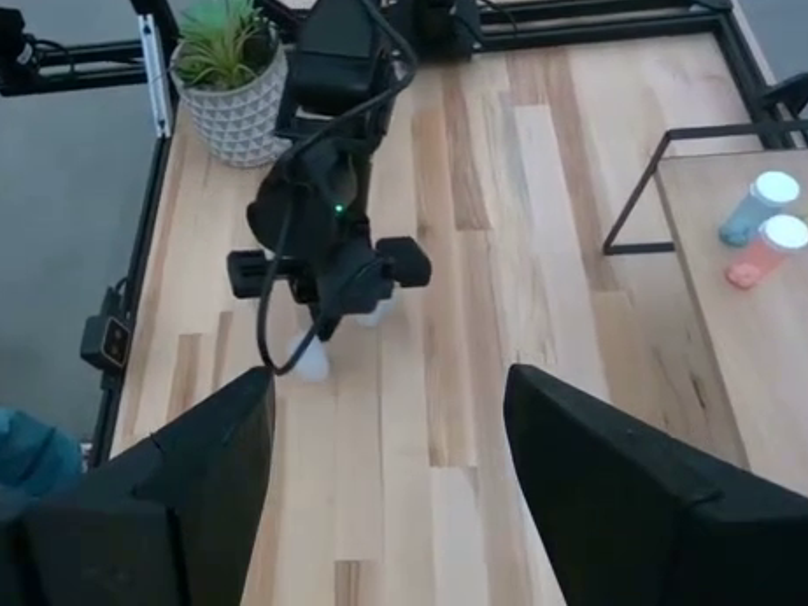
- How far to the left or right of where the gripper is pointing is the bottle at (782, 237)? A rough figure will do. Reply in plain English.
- Around 11 inches right.
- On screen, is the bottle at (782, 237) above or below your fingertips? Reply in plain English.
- In the 2D image, the bottle at (782, 237) is above the fingertips.
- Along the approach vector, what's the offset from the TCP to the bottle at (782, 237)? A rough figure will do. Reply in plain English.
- Looks like 11 inches.
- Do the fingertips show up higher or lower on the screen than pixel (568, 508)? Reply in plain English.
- In the photo, the fingertips appear higher than pixel (568, 508).
